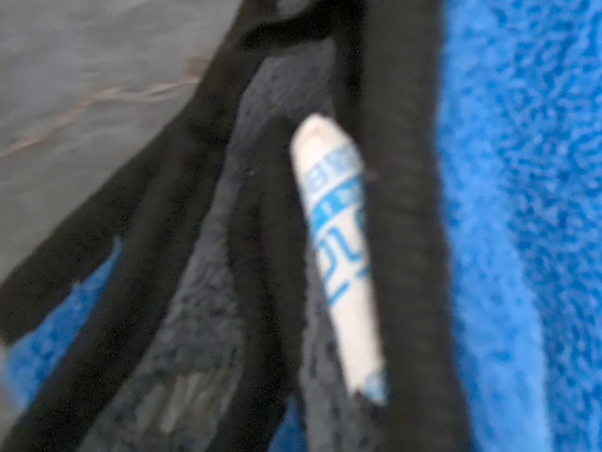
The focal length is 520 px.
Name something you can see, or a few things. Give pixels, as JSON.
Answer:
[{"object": "white label", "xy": [336, 256]}, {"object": "cloth", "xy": [539, 158]}]

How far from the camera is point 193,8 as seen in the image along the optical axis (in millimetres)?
108

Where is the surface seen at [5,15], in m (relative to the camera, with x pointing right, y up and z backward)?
(-0.055, 0.038, -0.109)

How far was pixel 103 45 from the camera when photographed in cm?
10.8

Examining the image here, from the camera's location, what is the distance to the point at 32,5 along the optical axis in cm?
10.9

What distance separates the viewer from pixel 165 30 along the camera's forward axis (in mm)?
109

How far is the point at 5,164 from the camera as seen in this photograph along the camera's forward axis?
0.364 feet

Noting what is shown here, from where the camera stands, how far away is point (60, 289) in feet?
0.358

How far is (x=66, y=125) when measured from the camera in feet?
0.362

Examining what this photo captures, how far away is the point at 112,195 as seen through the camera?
109 mm
